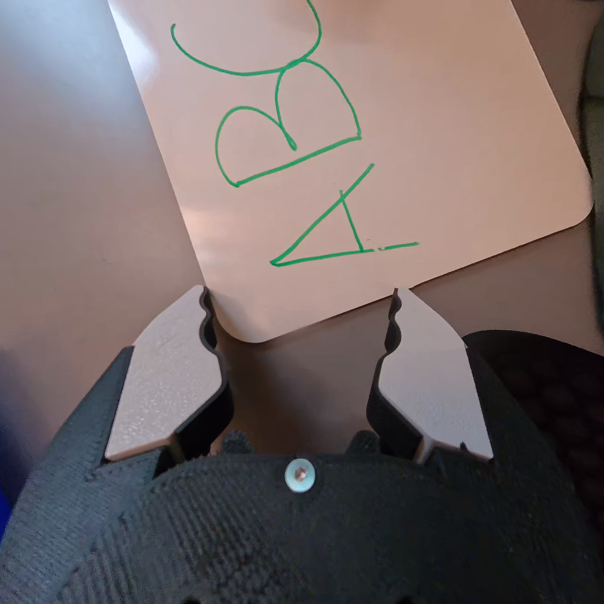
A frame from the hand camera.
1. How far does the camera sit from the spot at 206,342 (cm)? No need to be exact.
10 centimeters
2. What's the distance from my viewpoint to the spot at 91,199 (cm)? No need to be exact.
14 centimeters
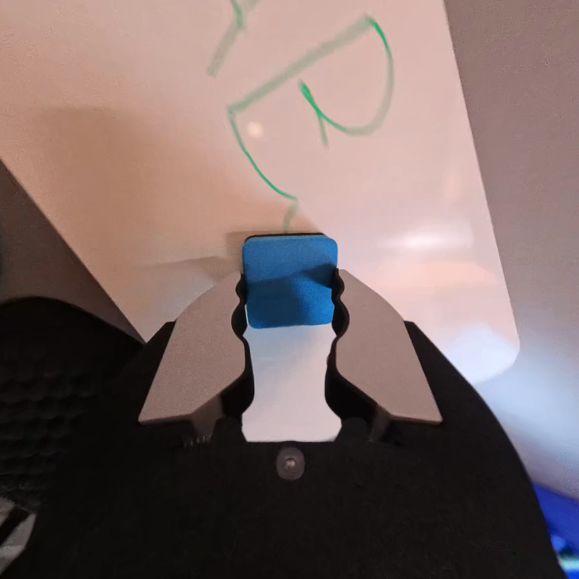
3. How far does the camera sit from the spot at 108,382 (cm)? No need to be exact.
16 centimeters
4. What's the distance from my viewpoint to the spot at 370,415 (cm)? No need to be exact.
6 centimeters
